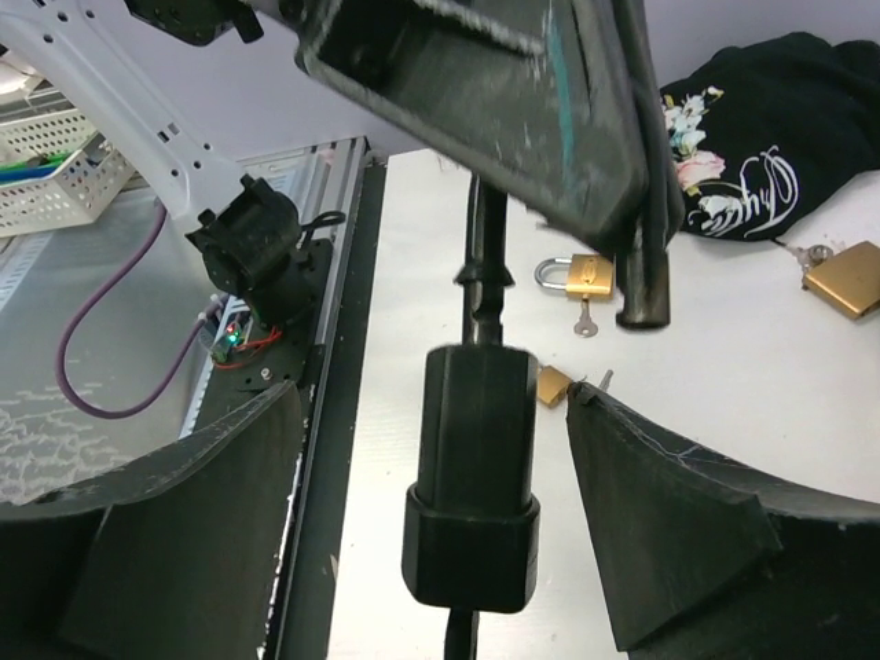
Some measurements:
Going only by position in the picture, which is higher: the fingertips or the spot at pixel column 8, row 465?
The fingertips.
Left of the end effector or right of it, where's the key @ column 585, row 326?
right
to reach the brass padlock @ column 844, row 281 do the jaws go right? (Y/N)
Y.
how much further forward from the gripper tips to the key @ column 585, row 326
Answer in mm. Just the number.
218
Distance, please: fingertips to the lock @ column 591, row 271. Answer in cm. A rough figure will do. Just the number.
37
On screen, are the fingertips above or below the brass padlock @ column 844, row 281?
Below.
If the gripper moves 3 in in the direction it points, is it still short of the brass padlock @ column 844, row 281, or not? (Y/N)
Y.
